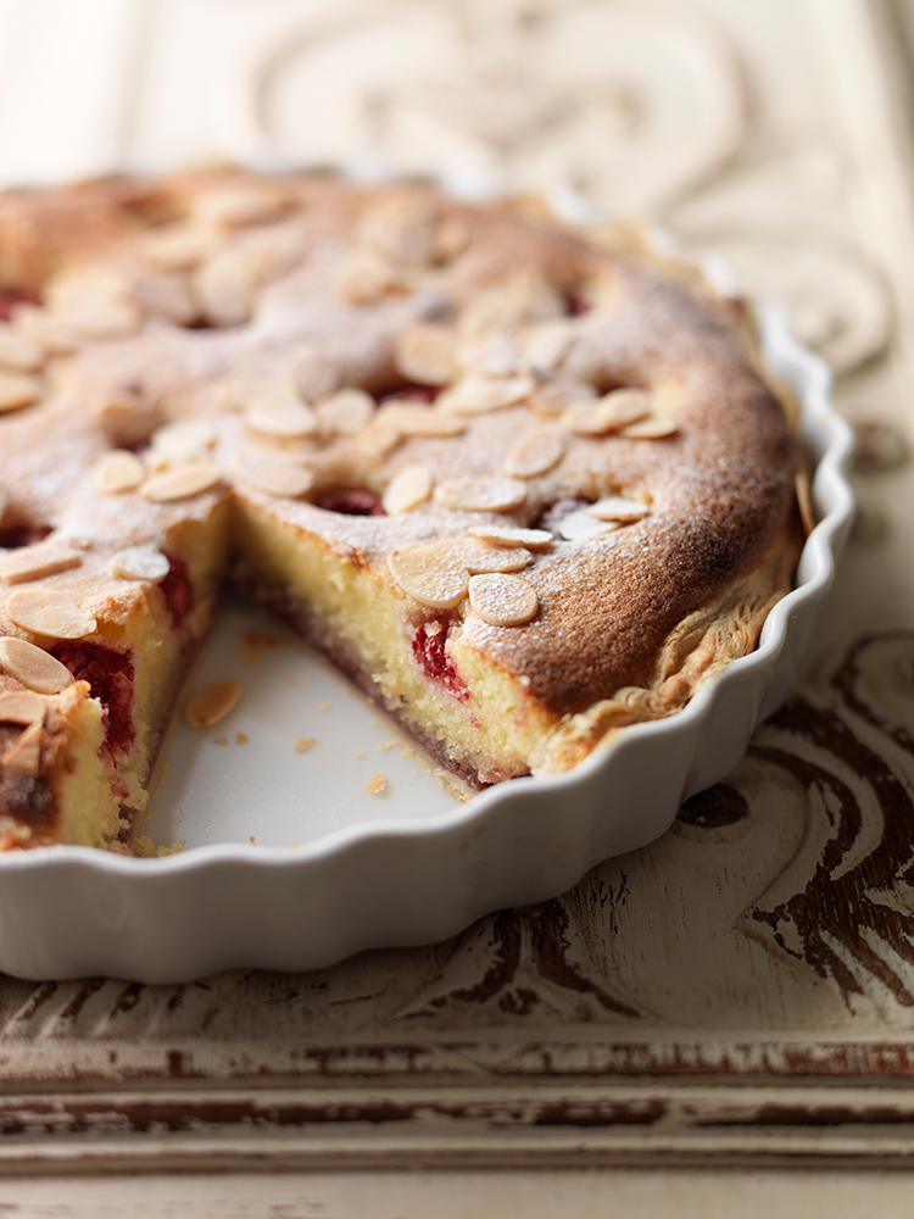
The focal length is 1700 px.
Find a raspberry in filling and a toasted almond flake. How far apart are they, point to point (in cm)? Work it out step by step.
Raspberry in filling: at (105, 686), depth ~ 30.6 cm
Toasted almond flake: at (485, 394), depth ~ 34.5 cm
Offset across the image ~ 9.0 cm
Depth offset = 34.5 - 30.6 = 3.9 cm
Straight-line distance = sqrt(offset across the image**2 + depth offset**2) = sqrt(9.0**2 + 3.9**2) = 9.8 cm
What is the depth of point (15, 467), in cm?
33.9
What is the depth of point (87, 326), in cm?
37.0
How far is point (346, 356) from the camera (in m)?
0.359
